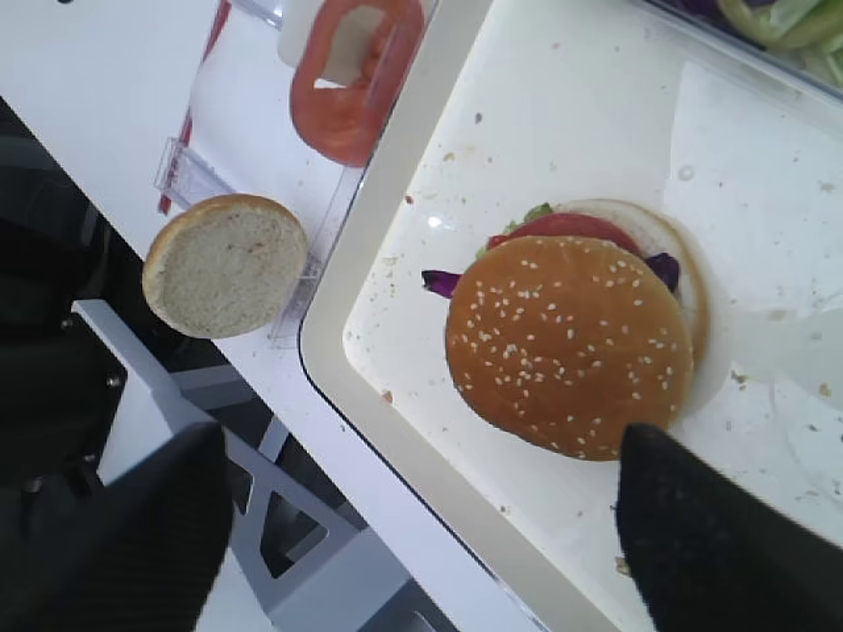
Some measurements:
(1) Is the arm lined up on the tray at x=581, y=99, give or take 50 mm? (Y/N)
Solution: N.
(2) What's the fingertip-to-target distance if the target is the pale bottom bun at x=224, y=266? Use mm.
Solution: Roughly 241 mm.
(3) To line the tool tip up with the tomato slice at x=340, y=121, do you move up or down in the image?
Solution: Up.
